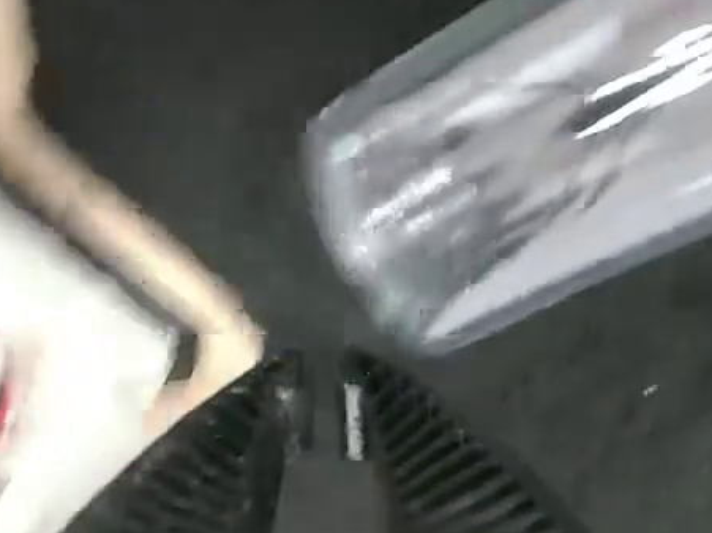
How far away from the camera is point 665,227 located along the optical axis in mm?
126

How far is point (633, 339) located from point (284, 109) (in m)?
0.080

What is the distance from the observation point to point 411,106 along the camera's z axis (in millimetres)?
124

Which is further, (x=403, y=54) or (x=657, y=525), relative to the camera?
(x=657, y=525)

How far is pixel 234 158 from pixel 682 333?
92mm

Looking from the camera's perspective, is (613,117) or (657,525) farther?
(657,525)

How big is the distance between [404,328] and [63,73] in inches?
3.21

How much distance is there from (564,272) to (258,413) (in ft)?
0.206

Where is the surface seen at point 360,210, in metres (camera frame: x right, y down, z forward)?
(0.001, -0.011, 0.135)

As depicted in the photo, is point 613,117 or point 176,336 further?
point 176,336

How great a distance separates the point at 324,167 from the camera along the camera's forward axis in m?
0.133

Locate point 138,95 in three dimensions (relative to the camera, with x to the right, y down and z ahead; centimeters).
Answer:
(-4.0, -3.2, 13.5)

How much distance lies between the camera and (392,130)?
0.416ft

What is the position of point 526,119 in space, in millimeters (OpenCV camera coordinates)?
(29, -25, 122)

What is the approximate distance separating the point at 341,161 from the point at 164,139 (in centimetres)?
3.4

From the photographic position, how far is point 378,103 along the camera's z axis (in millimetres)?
125

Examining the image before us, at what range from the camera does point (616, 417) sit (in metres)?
0.147

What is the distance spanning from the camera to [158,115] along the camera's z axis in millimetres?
135

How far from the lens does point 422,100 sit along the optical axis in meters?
0.124

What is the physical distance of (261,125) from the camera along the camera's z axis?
13.2 centimetres

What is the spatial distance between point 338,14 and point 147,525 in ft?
0.274
